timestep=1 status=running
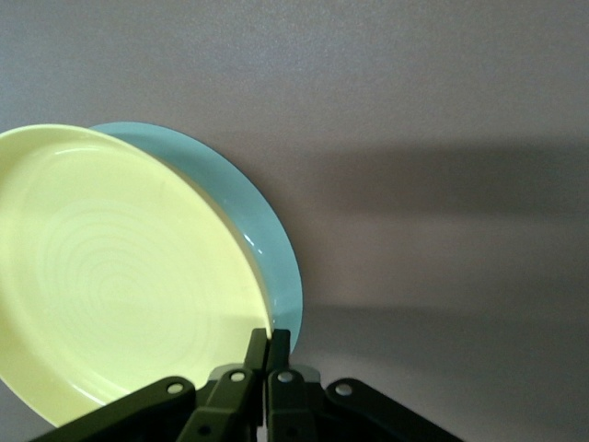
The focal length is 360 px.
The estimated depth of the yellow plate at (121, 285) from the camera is 18.9 cm.
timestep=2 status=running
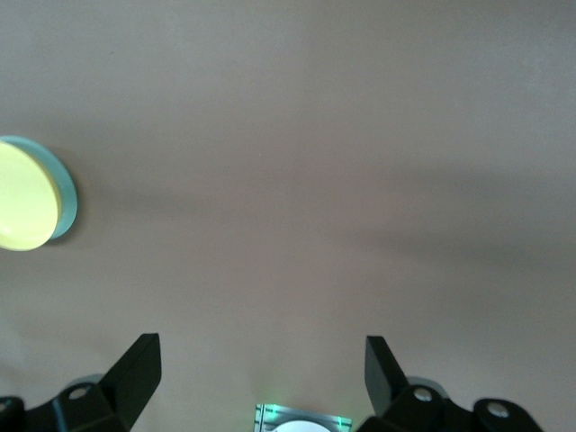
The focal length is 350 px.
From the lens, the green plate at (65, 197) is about 56.2 cm away.
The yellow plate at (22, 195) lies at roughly 56.8 cm from the camera.
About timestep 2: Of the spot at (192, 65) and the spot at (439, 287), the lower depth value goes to the spot at (192, 65).
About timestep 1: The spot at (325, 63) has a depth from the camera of 14.6 cm.
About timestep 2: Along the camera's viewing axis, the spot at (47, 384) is 74.3 cm out.
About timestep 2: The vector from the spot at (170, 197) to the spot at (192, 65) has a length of 20.4 cm.
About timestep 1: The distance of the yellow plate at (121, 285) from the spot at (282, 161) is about 10.9 cm.
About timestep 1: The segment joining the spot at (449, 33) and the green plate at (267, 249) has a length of 11.8 cm.
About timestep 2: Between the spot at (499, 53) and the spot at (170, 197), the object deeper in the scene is the spot at (170, 197).
